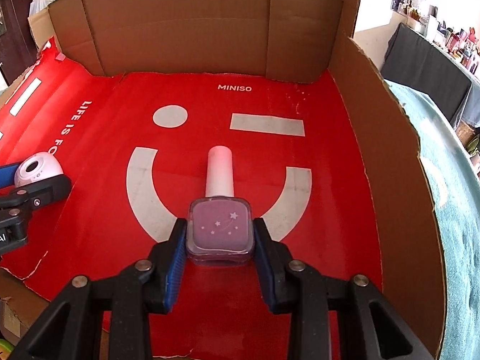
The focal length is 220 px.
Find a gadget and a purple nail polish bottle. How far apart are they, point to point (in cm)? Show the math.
Gadget: at (38, 167), depth ≈ 13.2 cm
Purple nail polish bottle: at (218, 232), depth ≈ 10.7 cm
Offset in the image plane ≈ 14.9 cm
Depth offset = 13.2 - 10.7 = 2.5 cm
Total distance = √(offset in the image plane² + depth offset²) = √(14.9² + 2.5²) = 15.1 cm
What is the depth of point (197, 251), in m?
0.102
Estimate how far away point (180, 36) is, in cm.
20.1
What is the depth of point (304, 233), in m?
0.127
